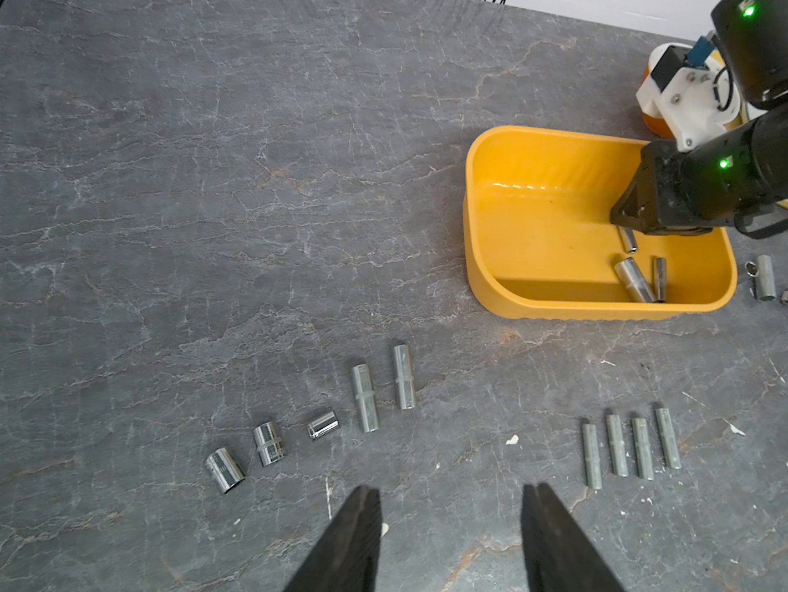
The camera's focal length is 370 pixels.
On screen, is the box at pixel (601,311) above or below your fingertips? The box at pixel (601,311) appears above the fingertips in the image.
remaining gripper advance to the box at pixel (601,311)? Around 19.9cm forward.
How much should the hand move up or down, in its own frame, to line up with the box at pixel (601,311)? Move the gripper 6.3cm down.
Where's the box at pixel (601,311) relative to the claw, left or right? Should be right.
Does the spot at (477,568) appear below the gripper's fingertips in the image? Yes.
